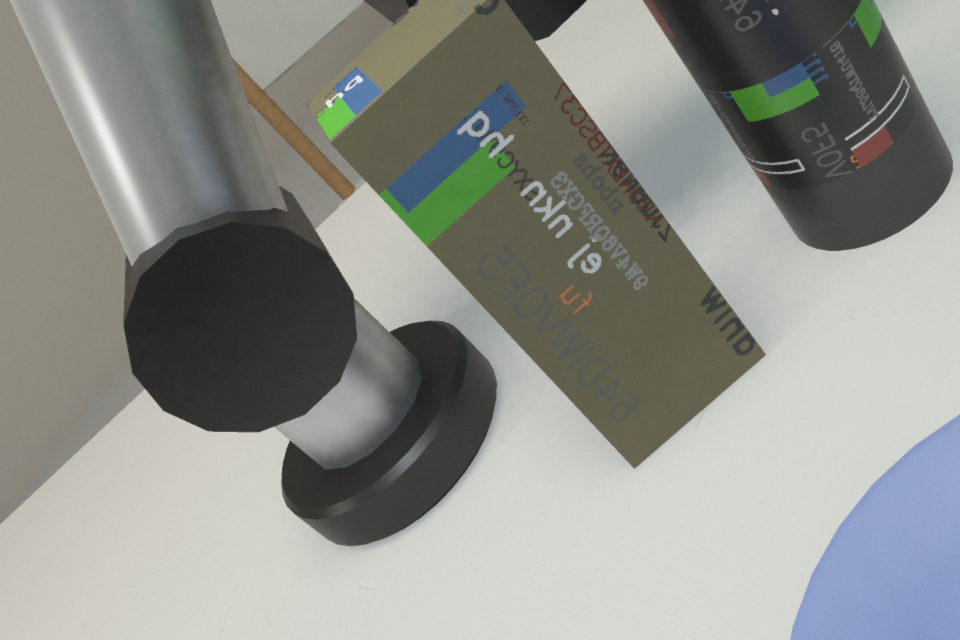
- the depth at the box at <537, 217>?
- 0.357m
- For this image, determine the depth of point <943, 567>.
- 0.291m
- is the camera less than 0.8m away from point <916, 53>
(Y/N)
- Y
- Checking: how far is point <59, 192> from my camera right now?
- 3.202m
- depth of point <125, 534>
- 0.717m
